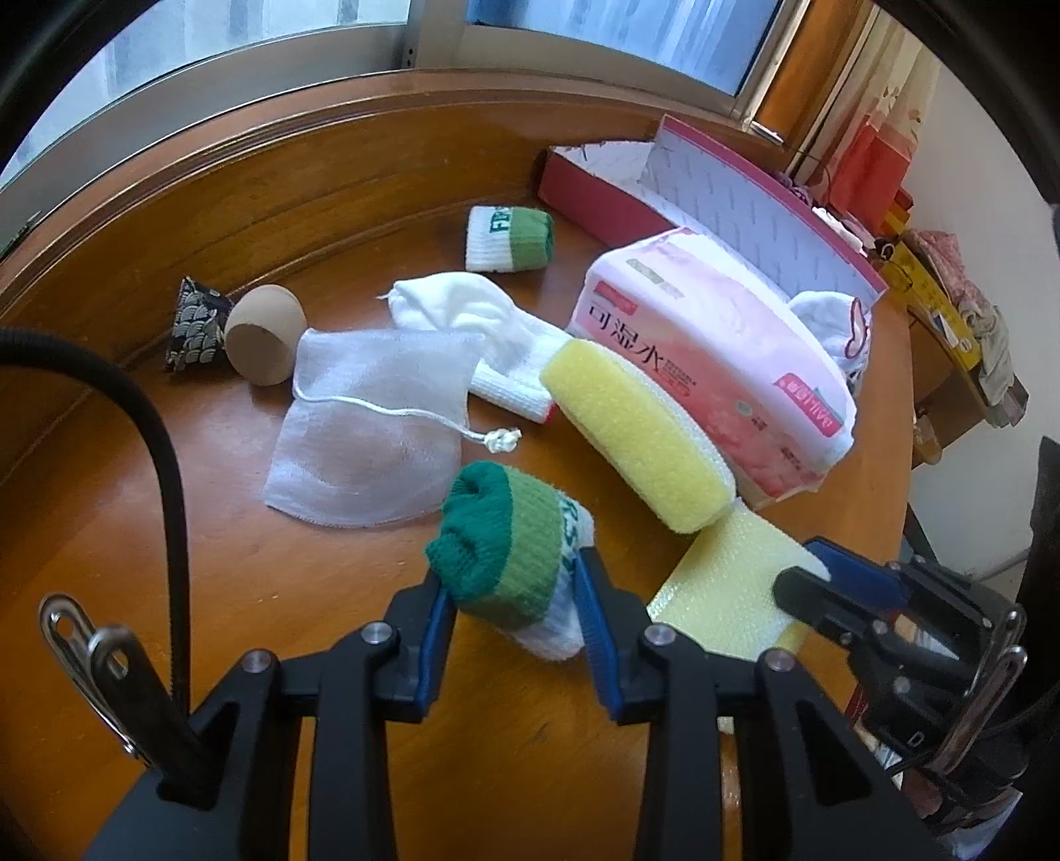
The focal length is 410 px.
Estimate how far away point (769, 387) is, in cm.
13.2
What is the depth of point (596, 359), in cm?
14.1
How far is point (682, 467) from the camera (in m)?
0.133
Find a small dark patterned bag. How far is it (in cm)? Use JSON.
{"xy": [196, 325], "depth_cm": 14.0}
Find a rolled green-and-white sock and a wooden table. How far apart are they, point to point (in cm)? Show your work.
Rolled green-and-white sock: at (514, 567), depth ≈ 9.3 cm
Wooden table: at (199, 563), depth ≈ 12.2 cm
Difference across the image ≈ 12.6 cm
Depth difference = 12.2 - 9.3 = 2.9 cm
Total distance = sqrt(difference across the image^2 + depth difference^2) = sqrt(12.6^2 + 2.9^2) = 12.9 cm
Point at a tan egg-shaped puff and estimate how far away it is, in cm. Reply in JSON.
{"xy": [265, 335], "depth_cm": 13.7}
